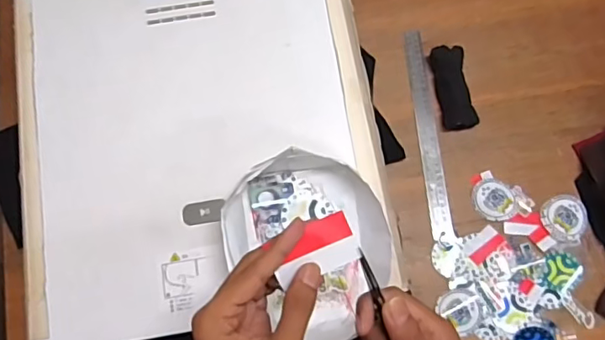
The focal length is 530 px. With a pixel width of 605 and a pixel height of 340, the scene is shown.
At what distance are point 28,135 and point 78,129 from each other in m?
0.058

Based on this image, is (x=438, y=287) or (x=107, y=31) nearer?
(x=107, y=31)

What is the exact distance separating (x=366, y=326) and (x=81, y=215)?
35.6cm

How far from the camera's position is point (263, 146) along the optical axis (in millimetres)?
596

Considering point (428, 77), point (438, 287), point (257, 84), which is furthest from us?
point (428, 77)

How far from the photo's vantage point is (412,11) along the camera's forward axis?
2.770 ft

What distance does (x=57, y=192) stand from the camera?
58.6cm

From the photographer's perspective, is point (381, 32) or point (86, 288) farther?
point (381, 32)

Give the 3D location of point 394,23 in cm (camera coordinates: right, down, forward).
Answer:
(14.6, -23.3, 84.2)

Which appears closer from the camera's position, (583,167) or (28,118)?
(28,118)

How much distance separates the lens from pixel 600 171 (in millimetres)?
724

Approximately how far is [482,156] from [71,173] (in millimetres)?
553

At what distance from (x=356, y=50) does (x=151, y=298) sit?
0.366 m

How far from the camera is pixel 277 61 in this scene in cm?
62.1

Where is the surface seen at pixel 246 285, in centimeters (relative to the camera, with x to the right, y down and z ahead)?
(-3.8, 7.8, 35.6)

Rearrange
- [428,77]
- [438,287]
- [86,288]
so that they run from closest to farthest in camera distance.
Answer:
[86,288], [438,287], [428,77]

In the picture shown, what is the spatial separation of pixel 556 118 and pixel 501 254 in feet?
0.747

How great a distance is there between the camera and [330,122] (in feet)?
1.973

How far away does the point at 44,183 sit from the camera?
1.931 feet

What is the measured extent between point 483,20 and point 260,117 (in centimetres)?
43.5

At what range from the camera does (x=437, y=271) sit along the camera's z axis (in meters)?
0.730

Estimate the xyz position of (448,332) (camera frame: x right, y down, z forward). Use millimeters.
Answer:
(106, 118, 386)

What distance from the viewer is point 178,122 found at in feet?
2.006
